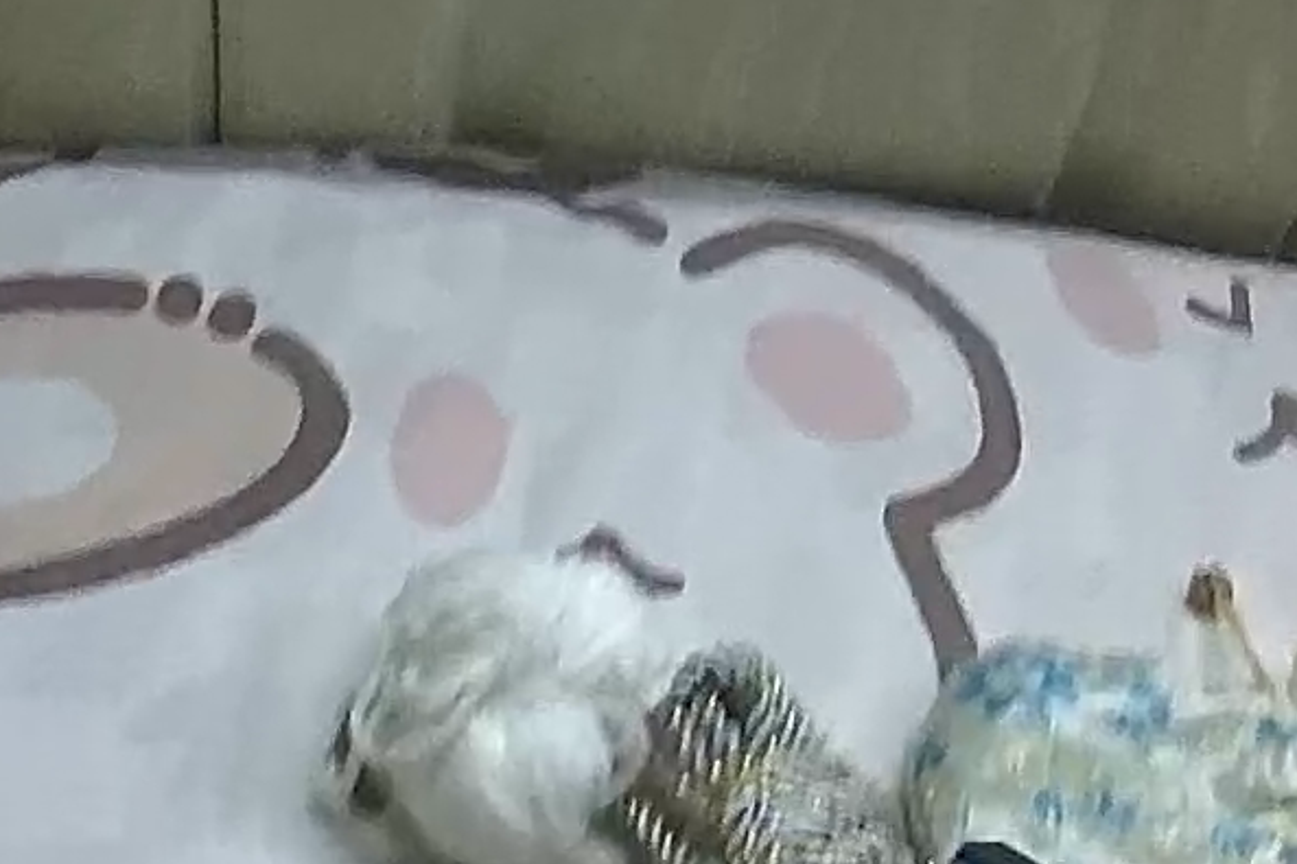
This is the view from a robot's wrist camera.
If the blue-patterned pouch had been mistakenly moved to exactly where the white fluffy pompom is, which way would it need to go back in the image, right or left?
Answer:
Right.
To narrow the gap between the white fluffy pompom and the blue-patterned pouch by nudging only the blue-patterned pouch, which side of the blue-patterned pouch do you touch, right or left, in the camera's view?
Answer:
Right.
